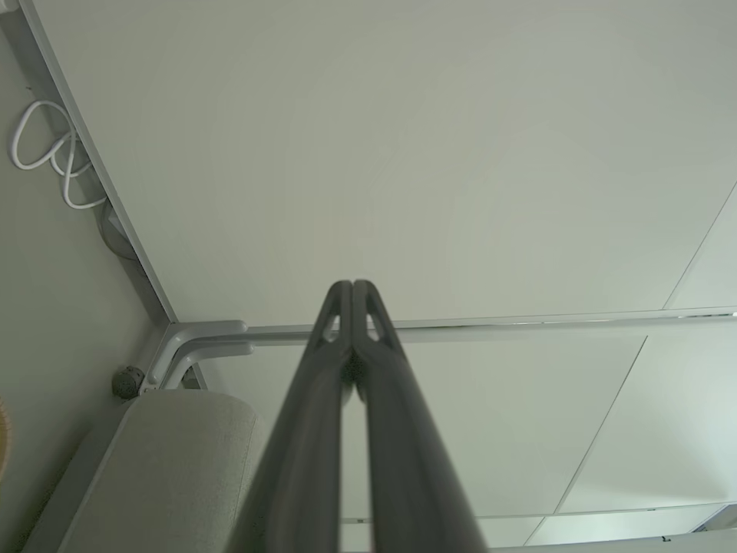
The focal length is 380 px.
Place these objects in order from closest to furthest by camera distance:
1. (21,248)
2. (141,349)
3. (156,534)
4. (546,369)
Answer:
1. (156,534)
2. (21,248)
3. (141,349)
4. (546,369)

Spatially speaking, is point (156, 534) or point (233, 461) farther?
point (233, 461)

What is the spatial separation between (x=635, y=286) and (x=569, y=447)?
68.6 centimetres

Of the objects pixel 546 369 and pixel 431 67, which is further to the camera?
pixel 546 369

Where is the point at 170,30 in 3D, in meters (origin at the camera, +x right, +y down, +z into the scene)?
(-0.293, -0.366, 0.534)

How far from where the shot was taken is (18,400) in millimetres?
561

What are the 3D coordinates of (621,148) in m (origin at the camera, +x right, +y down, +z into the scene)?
(0.449, -0.227, 0.655)

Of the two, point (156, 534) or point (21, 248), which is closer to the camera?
point (156, 534)

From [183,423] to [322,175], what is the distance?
49.0 cm

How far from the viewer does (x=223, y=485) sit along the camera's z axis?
1.827 feet

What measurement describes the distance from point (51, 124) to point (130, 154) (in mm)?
153

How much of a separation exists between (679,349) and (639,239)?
40.9 cm

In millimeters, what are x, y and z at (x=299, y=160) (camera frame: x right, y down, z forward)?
(-122, -208, 662)

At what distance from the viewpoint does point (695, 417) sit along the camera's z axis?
1153 mm

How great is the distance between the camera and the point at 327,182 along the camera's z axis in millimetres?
689

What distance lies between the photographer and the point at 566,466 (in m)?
1.338

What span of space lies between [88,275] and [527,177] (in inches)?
33.89

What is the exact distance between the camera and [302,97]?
596 millimetres

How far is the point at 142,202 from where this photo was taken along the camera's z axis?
708 millimetres

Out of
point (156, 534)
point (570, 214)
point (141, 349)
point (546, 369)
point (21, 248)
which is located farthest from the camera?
point (546, 369)

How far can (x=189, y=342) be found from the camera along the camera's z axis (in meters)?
0.958

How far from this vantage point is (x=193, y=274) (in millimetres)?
817

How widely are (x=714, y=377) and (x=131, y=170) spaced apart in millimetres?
1520
